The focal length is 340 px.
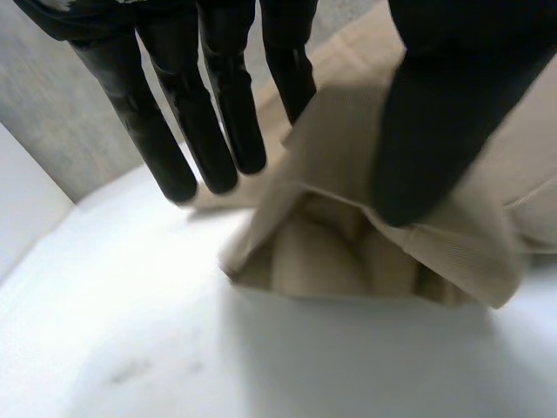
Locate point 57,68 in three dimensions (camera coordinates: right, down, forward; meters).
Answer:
(-0.398, -0.257, 0.606)

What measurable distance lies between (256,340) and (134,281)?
15.4cm

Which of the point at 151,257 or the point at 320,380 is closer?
the point at 320,380

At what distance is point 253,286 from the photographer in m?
0.208

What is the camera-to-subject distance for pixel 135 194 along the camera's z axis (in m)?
0.524

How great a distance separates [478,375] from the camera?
127 millimetres

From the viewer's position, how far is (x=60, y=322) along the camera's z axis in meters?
0.281

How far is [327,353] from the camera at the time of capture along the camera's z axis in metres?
0.155

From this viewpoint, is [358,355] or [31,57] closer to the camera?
[358,355]

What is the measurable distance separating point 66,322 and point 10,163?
0.459 meters

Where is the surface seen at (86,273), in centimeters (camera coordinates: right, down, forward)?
(-19.5, 6.3, 34.4)

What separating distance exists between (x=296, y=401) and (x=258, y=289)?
7.4 centimetres

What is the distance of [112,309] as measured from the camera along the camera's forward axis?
0.261 m

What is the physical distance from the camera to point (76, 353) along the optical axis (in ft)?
0.762

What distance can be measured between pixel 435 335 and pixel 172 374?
131 mm

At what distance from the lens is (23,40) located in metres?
0.581

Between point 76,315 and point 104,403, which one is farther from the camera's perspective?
point 76,315

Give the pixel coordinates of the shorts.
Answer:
[348,252]
